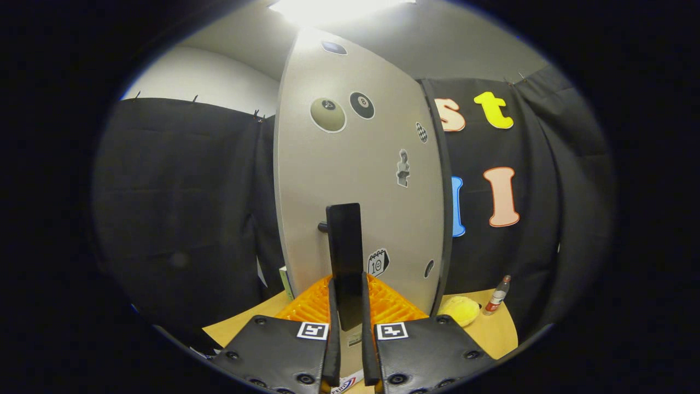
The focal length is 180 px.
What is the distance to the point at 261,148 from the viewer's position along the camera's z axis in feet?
2.943

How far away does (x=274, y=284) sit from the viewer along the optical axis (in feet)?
2.873

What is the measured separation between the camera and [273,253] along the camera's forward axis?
87.4 centimetres

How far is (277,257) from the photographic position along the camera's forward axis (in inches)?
34.31
